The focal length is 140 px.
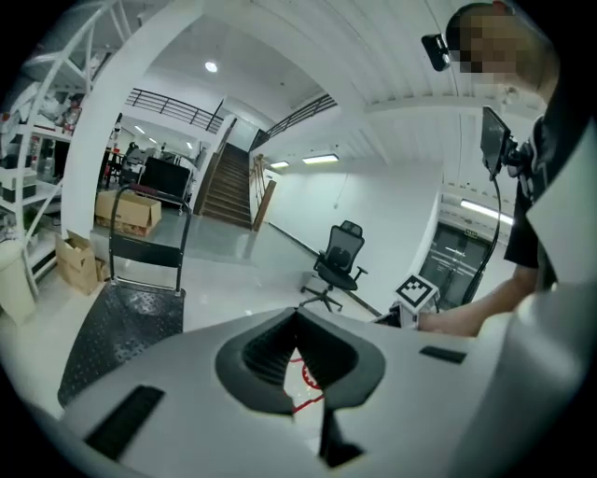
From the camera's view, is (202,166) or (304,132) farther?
(304,132)

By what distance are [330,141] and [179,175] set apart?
3046 mm

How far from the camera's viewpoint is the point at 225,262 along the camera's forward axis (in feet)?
4.508

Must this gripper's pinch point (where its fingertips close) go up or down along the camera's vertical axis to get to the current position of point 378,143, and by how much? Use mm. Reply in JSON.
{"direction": "up", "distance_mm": 1655}

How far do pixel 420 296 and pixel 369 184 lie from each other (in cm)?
303.1

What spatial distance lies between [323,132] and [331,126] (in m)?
0.296

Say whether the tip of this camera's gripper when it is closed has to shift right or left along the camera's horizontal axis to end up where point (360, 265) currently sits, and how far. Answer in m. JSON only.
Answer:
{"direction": "right", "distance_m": 1.196}

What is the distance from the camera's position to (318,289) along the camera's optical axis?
2.247m

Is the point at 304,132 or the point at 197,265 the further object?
the point at 304,132

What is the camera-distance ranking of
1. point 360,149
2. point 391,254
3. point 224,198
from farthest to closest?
1. point 224,198
2. point 360,149
3. point 391,254

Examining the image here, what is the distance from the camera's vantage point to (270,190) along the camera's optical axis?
3.225 m

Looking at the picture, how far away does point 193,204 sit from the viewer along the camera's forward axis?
7.894ft

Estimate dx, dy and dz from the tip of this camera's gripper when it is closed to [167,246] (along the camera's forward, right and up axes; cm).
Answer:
(59.1, -81.5, 0.8)

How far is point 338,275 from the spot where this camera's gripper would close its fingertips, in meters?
1.660

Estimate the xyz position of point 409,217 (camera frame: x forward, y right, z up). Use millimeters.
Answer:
(1963, 1873, 377)

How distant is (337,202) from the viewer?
3.210 meters

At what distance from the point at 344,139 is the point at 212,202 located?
3248mm

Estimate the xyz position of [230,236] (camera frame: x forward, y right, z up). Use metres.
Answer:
(2.239, -1.096, 0.051)

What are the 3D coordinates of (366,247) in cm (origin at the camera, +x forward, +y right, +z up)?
(246.5, 130.2, -15.3)

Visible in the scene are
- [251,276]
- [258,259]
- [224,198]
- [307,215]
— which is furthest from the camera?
[307,215]

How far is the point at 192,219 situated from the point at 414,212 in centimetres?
378.8

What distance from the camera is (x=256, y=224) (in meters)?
3.314

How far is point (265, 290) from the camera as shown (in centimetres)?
166.1

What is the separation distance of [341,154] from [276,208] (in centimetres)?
306.1

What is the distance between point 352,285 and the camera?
152.6 centimetres

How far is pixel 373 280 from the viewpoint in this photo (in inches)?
87.92

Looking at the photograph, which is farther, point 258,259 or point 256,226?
point 256,226
